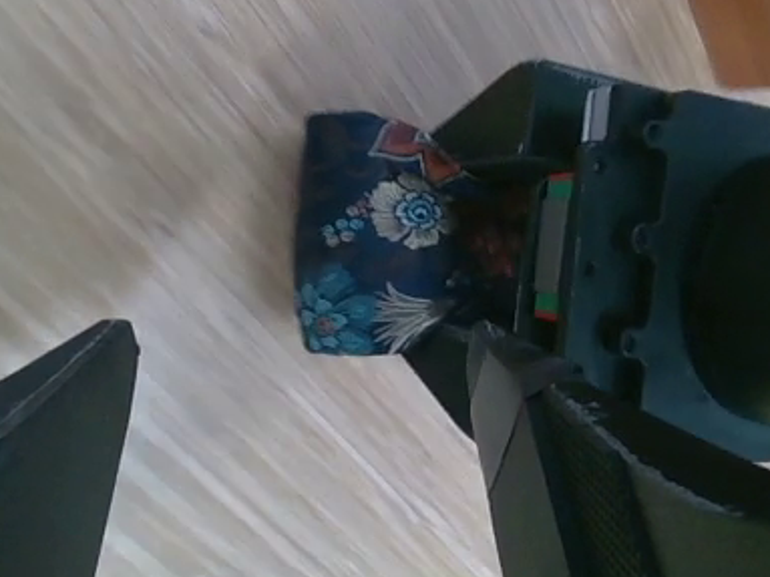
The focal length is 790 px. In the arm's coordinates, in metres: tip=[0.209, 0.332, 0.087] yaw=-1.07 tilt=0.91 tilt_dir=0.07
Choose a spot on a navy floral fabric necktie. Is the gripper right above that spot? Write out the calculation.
Navy floral fabric necktie: at (411, 244)
Going straight down, the gripper lands at: (178, 293)
Offset right in the image ≈ 0.041 m
Offset up in the image ≈ 0.015 m
Image right, in the arm's axes = (cos(yaw), sin(yaw)) = (cos(-1.07), sin(-1.07)) = (0.480, -0.877)
Image up, in the arm's axes = (-sin(yaw), cos(yaw)) = (0.877, 0.480)
Move = offset right * image right + offset up * image up = 0.041 * (0.480, -0.877) + 0.015 * (0.877, 0.480) = (0.033, -0.029) m
Goal = tip + move = (0.209, 0.332) + (0.033, -0.029) = (0.242, 0.303) m
Length of the move = sqrt(0.033^2 + (-0.029)^2) = 0.044 m
Lined up (within 0.02 m)? 0.044 >= 0.02, so no
